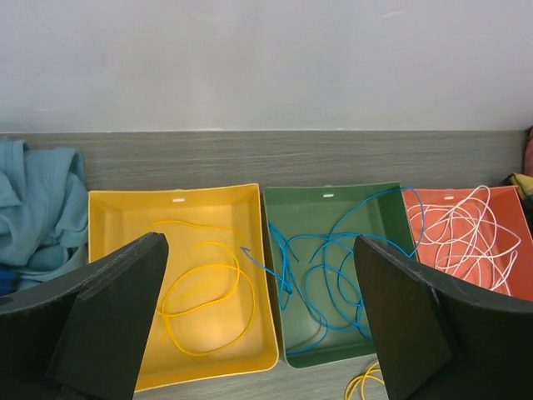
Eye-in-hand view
Q1. how far forward along the approach axis is the yellow tray at 121,216 relative to the finger tips
Answer in a sentence.
A1. Projected onto the approach axis, the distance from the fingertips to the yellow tray at 121,216 comes to 159 mm.

Q2. how far forward along the approach axis is the green tray at 298,210 relative to the finger tips
Answer in a sentence.
A2. Projected onto the approach axis, the distance from the fingertips to the green tray at 298,210 comes to 195 mm.

Q3. Tell me which way, left or right, the TCP should go for the green tray at 298,210. Answer in a sentence.
A3. To bring the tool in line with the green tray at 298,210, nudge it right.

Q4. How big is the sideways gap from the hand to the yellow tray at 121,216, and which way? Answer in a sentence.
A4. Compared with the fingertips, the yellow tray at 121,216 sits off to the side by 172 mm left.

